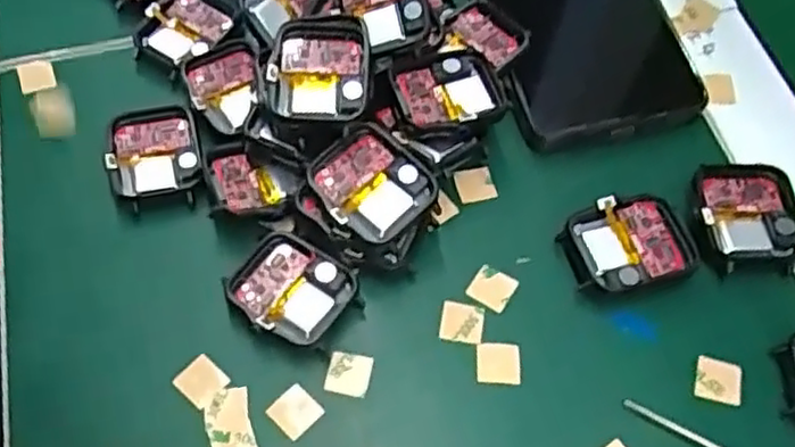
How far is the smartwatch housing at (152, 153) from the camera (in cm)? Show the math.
Edge pixels: (137, 111), (137, 212)
Physical span ≈ 4.2 cm
Span in the image = 212 - 111 = 101 px
Focal length ≈ 780 px
Depth = focal length · physical span / span in the image = 780 · 4.2 / 101 = 32.4 cm
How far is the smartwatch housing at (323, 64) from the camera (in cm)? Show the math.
Edge pixels: (264, 70), (370, 70)
Physical span ≈ 4.0 cm
Span in the image = 370 - 264 = 106 px
Depth = focal length · physical span / span in the image = 780 · 4.0 / 106 = 29.4 cm
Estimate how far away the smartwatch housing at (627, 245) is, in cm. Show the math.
Edge pixels: (557, 242), (692, 242)
Physical span ≈ 5.2 cm
Span in the image = 692 - 557 = 135 px
Depth = focal length · physical span / span in the image = 780 · 5.2 / 135 = 30.0 cm
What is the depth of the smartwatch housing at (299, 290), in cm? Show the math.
Edge pixels: (252, 254), (334, 324)
Physical span ≈ 4.1 cm
Span in the image = √((334 - 252)² + (324 - 254)²) = 108 px
Depth = focal length · physical span / span in the image = 780 · 4.1 / 108 = 29.6 cm
